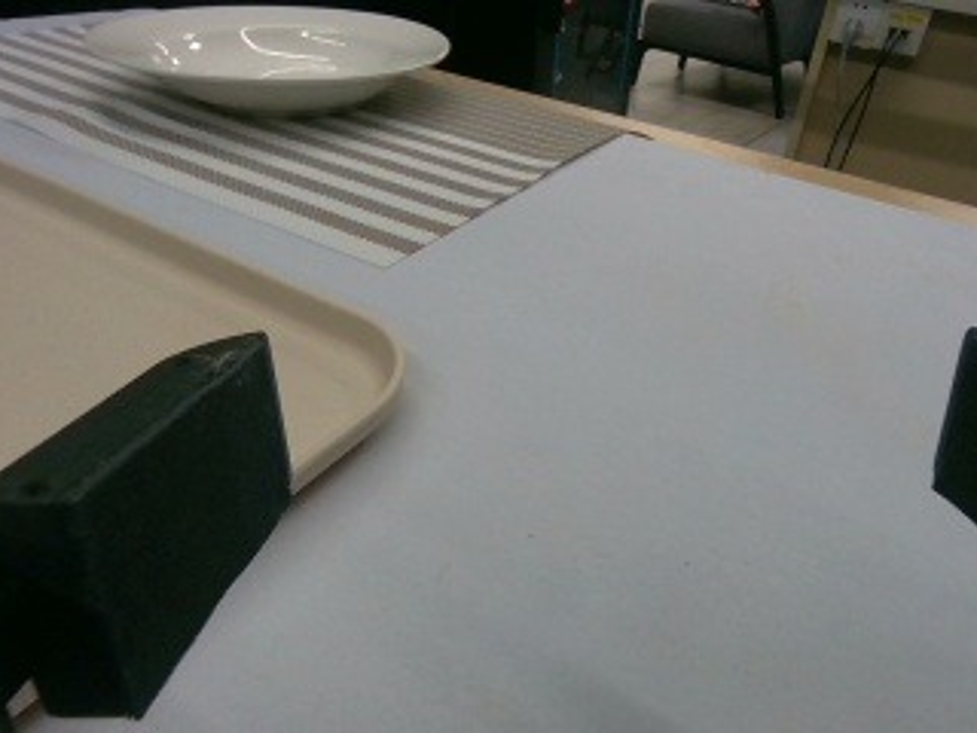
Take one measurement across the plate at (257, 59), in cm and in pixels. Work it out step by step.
Actual size ≈ 17.4 cm
Edge pixels: (114, 61), (438, 61)
Size in pixels = 438 − 114 = 324 px
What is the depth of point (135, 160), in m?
0.334
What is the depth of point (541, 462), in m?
0.190
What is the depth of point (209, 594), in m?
0.069
